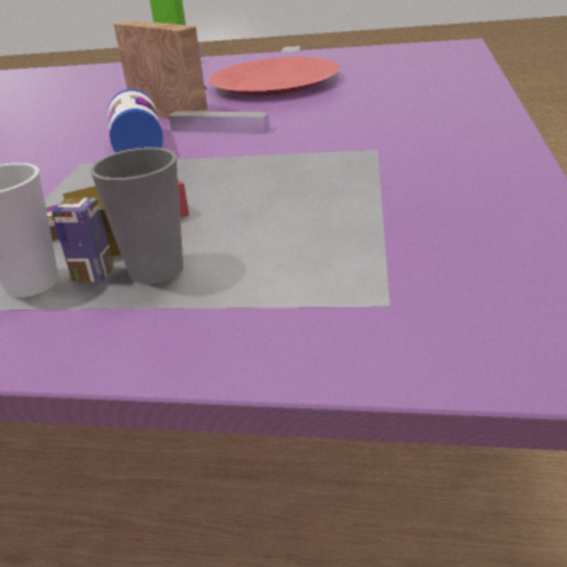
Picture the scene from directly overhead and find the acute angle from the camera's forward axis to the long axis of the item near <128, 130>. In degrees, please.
12
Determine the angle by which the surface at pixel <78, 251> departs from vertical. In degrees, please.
0
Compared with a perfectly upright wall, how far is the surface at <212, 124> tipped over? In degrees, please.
0
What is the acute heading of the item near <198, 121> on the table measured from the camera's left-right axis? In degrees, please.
19
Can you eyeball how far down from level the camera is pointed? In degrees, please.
31
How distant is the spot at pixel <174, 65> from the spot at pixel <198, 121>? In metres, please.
0.089
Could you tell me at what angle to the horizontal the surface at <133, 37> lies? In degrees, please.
90
